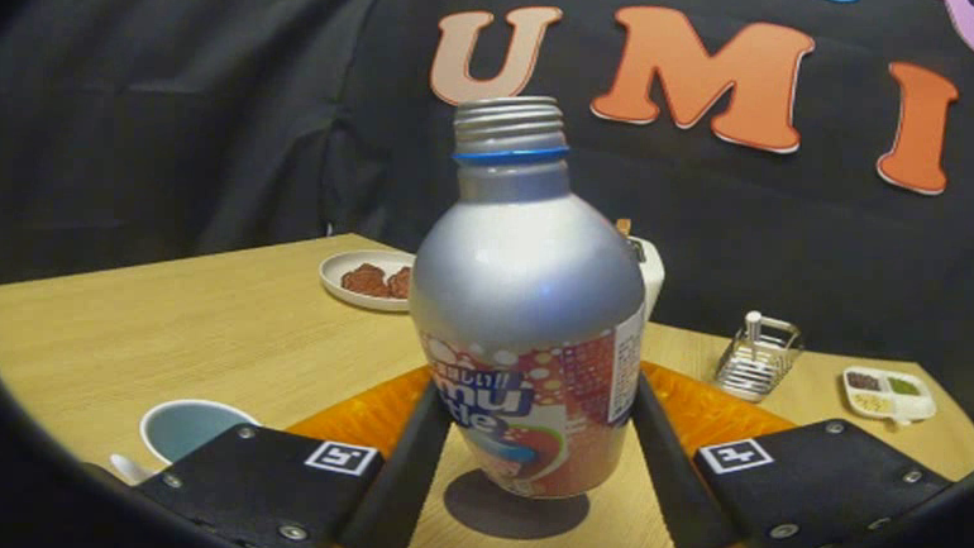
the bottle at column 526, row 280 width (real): 6.1cm
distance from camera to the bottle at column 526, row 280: 9.4cm
